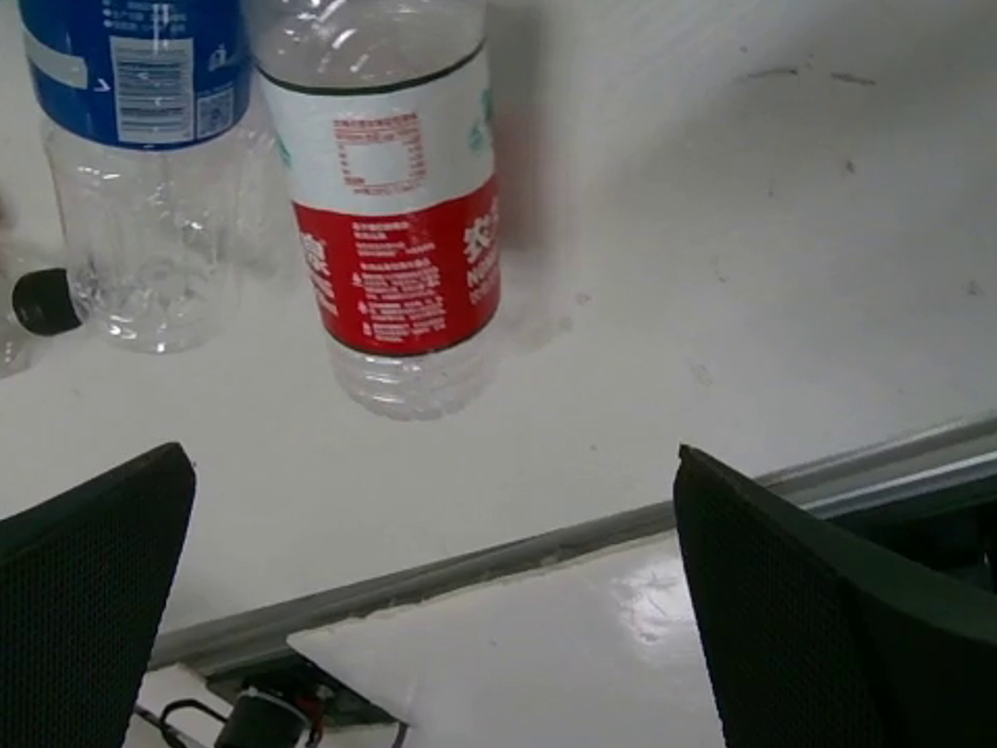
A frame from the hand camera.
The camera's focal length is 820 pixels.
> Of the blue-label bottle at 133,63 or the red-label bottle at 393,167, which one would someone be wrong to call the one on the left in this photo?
the red-label bottle
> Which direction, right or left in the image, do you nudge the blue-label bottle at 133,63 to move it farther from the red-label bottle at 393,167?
left
